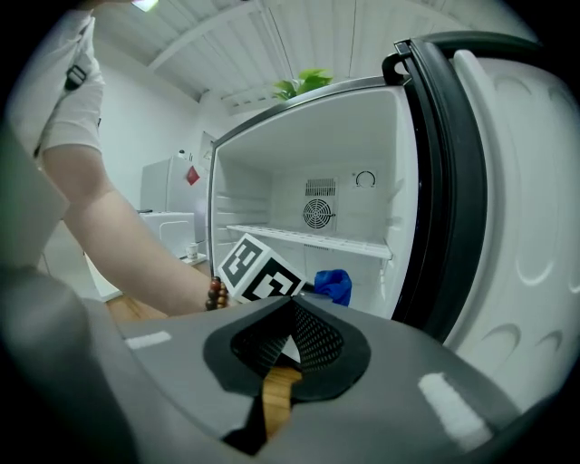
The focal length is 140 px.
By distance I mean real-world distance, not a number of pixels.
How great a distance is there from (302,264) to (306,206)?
179 mm

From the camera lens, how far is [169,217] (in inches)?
22.06

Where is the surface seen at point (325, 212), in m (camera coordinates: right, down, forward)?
(0.088, -0.044, 0.357)

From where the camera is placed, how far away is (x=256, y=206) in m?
0.41

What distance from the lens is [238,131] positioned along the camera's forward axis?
0.23m

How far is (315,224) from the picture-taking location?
0.38 metres

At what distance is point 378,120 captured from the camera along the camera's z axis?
141 mm

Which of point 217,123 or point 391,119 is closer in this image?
point 391,119

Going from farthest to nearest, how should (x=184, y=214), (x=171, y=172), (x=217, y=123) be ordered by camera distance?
(x=217, y=123), (x=171, y=172), (x=184, y=214)

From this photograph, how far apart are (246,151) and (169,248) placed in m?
0.67

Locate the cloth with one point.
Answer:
[334,284]

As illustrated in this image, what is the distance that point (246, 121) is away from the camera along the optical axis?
21.6 cm

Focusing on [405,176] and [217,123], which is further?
[217,123]

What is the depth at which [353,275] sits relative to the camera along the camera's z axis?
333 millimetres

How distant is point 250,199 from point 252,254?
0.933 feet

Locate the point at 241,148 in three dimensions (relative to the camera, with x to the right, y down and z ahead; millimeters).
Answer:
(-117, -184, 275)

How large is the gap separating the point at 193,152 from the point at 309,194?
2.05 meters

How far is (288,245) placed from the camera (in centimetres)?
44.5
